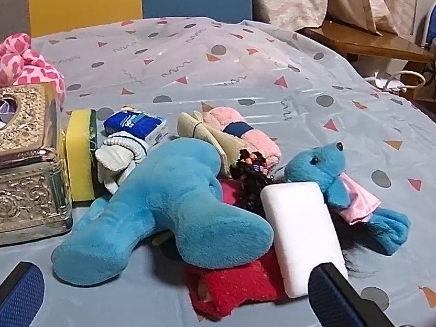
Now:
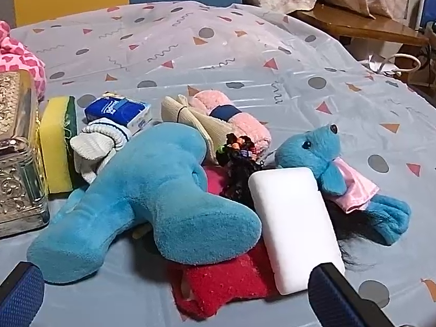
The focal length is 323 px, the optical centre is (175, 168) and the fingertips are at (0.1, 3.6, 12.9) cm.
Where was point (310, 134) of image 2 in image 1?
[318, 151]
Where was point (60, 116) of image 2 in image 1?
[84, 128]
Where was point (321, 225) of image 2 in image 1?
[327, 235]
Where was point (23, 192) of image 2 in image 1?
[50, 199]
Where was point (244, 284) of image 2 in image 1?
[257, 287]
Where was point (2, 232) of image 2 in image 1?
[27, 236]
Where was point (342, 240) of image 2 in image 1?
[345, 250]
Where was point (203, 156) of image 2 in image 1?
[218, 170]
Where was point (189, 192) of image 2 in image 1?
[208, 202]
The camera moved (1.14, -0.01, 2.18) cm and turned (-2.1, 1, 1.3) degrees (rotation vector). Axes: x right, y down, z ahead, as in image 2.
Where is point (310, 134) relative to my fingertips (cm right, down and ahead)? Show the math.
Same point in image 1: (318, 151)
Lens distortion: too large to triangulate
Depth by eye: about 28.9 cm
Right of the camera: about 13.0 cm
Down from the camera: about -3.3 cm
Offset = (right, down, depth) - fingertips = (13.0, -3.3, 28.9) - (0.1, 3.6, 12.9) = (12.9, -6.9, 16.0) cm
If I closed now, would that point be between the fingertips? no
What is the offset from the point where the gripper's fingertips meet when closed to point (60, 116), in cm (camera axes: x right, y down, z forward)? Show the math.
Same point in image 1: (84, 128)
Lens distortion: too large to triangulate
Depth by eye: about 29.1 cm
Right of the camera: about -11.0 cm
Down from the camera: about -5.0 cm
Offset = (right, down, depth) - fingertips = (-11.0, -5.0, 29.1) - (0.1, 3.6, 12.9) = (-11.1, -8.6, 16.2) cm
If I closed now, would that point be between the fingertips? no
